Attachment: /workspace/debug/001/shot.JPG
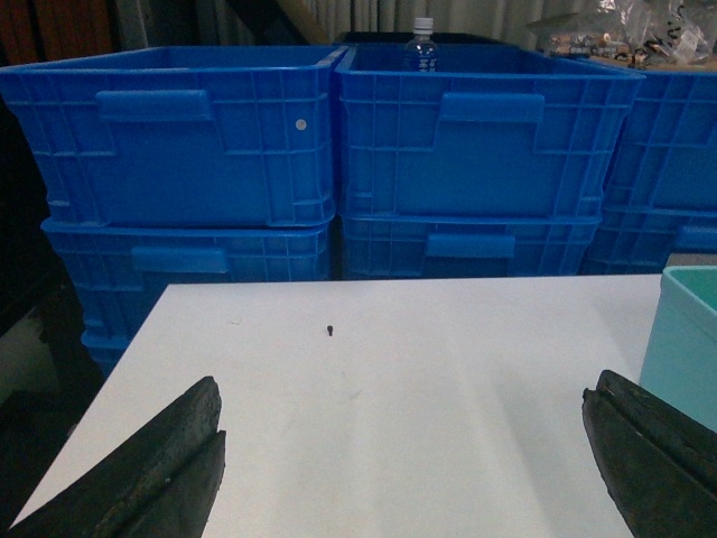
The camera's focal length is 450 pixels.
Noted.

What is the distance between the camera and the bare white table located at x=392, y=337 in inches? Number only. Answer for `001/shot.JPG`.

16.7

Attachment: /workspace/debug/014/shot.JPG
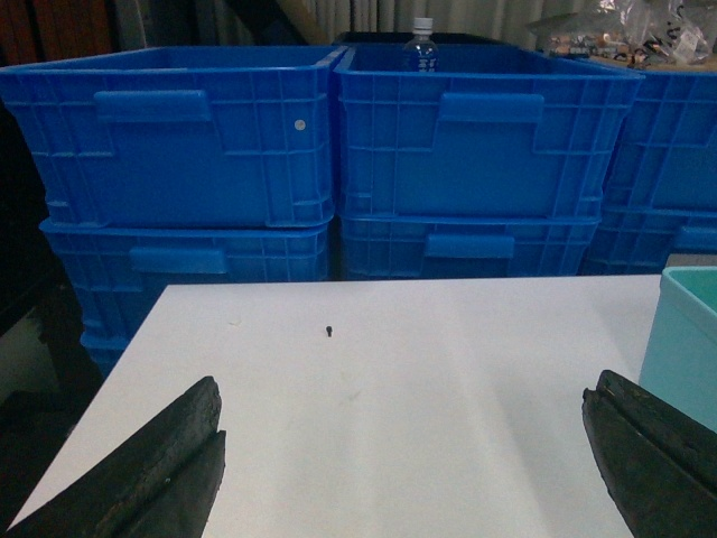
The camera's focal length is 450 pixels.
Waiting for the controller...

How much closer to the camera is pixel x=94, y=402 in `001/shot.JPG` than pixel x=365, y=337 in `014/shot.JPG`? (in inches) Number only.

2.7

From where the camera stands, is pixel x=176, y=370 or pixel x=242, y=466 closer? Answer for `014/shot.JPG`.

pixel x=242, y=466

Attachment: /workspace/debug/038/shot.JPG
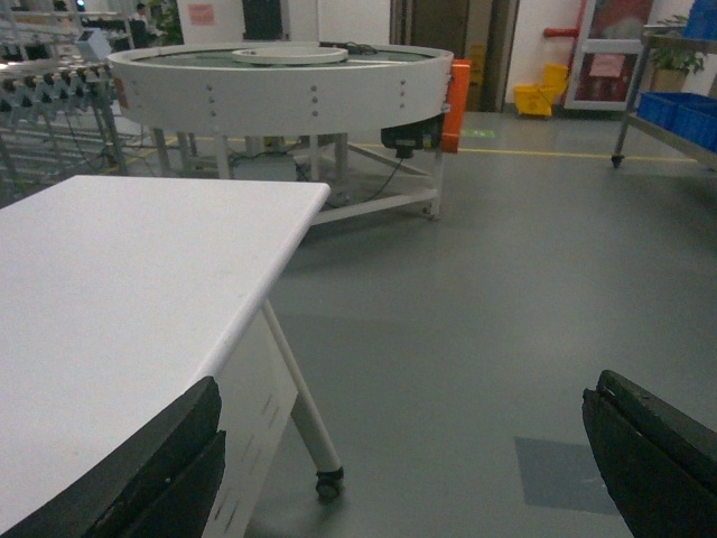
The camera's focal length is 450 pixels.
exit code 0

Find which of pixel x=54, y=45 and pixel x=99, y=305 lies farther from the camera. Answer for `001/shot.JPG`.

pixel x=54, y=45

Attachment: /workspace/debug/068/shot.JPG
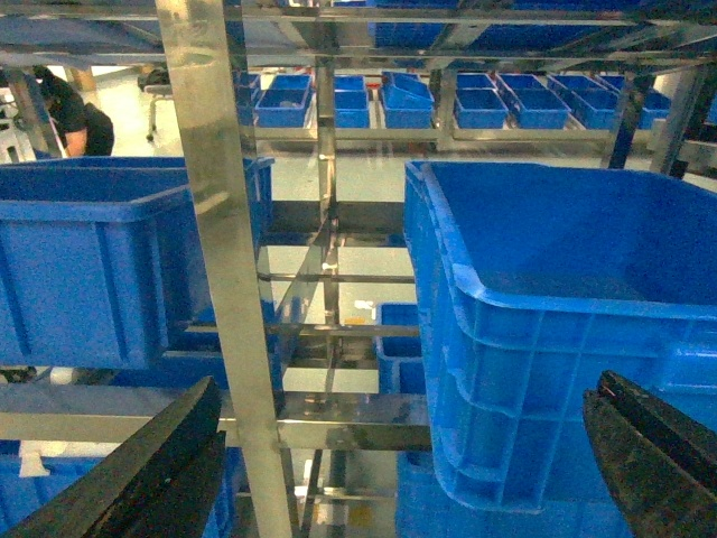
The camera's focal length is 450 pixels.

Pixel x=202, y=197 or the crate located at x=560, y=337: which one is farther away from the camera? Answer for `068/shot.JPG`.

pixel x=202, y=197

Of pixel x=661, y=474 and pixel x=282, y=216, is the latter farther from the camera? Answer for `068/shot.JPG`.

Yes.

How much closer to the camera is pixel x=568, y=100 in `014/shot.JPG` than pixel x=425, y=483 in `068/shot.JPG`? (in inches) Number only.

6.7

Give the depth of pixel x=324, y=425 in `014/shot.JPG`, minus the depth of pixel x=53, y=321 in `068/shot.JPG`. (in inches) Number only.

-4.5

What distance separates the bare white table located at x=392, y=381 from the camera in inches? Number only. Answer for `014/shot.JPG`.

14.7

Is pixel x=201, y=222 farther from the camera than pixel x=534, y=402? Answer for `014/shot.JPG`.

Yes.

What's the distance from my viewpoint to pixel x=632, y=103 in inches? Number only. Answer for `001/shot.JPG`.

18.3

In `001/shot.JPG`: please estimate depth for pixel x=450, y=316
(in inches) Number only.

17.7

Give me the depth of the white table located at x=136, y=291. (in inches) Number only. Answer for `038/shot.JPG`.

19.5

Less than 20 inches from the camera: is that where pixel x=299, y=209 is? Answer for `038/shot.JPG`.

No.

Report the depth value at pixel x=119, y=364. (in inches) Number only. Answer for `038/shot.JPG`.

15.5

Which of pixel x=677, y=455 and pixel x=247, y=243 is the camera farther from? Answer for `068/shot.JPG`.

pixel x=247, y=243

